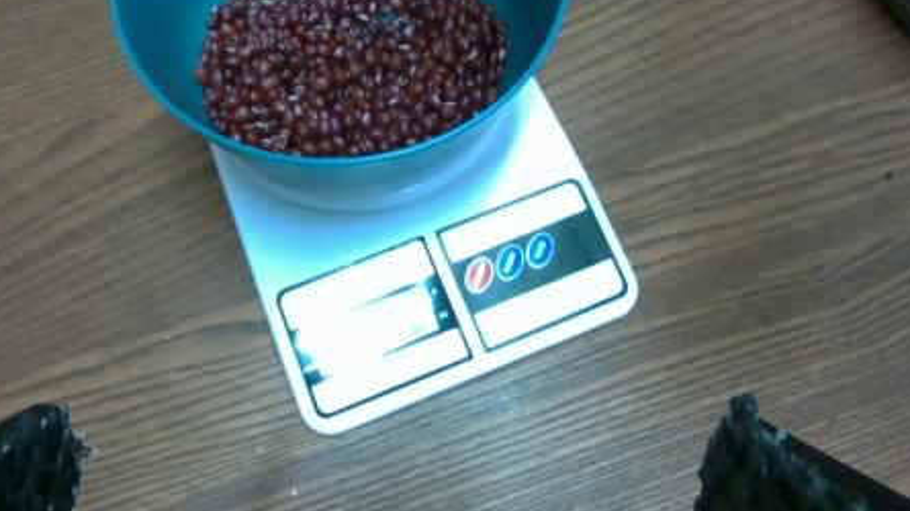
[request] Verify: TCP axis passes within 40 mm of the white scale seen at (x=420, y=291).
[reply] no
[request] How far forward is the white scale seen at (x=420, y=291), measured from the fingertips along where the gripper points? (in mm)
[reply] 168 mm
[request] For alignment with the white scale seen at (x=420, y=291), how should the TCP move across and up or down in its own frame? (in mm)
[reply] right: 8 mm and down: 83 mm
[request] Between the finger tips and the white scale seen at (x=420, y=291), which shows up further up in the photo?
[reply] the white scale seen at (x=420, y=291)
